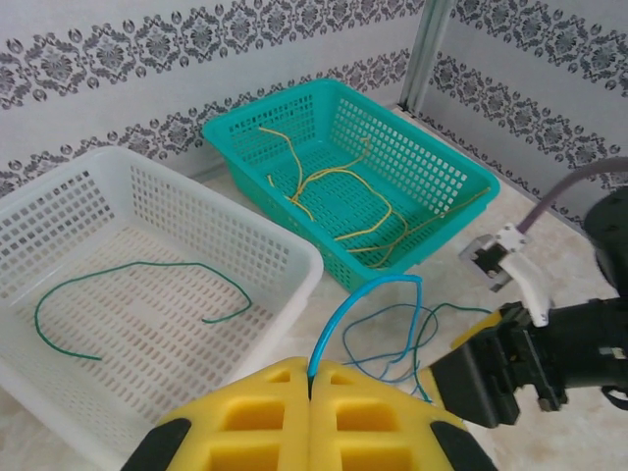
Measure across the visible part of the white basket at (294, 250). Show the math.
True size ≈ 27.3 cm
Edges: (38, 419), (200, 184)
Size in the image = √((200 − 38)² + (419 − 184)²) = 285 px
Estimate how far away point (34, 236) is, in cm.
45.6
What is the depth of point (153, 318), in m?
0.454
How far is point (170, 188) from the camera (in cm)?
47.7
